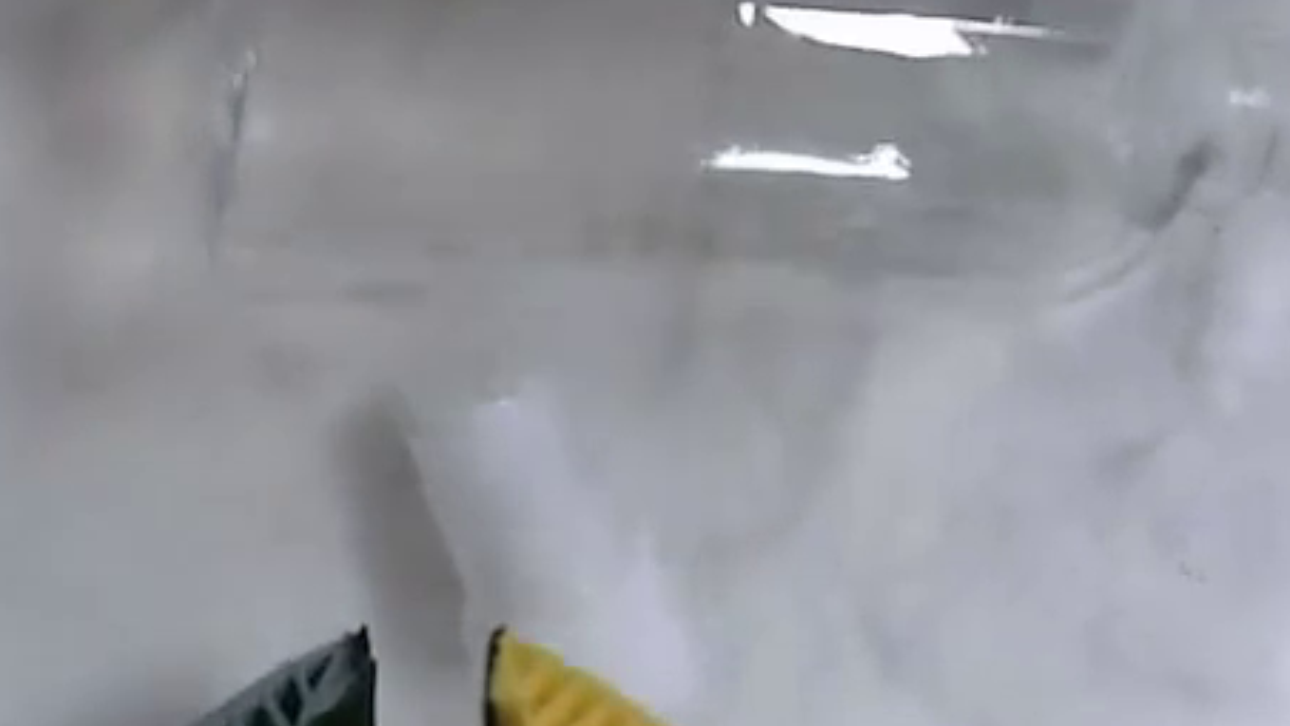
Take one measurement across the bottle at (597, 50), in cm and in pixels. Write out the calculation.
Actual size ≈ 12.4 cm
Edge pixels: (243, 38), (1230, 74)
Apparent size = √((1230 - 243)² + (74 - 38)²) = 988 px
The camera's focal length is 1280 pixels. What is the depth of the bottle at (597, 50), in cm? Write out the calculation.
Distance = focal length · actual size / apparent size = 1280 · 12.4 / 988 = 16.1 cm
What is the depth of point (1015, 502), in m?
0.176
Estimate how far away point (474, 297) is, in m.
0.161
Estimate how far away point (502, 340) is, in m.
0.162
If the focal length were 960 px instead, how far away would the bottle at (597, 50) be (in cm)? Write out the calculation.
Distance = focal length · actual size / apparent size = 960 · 12.4 / 988 = 12.0 cm
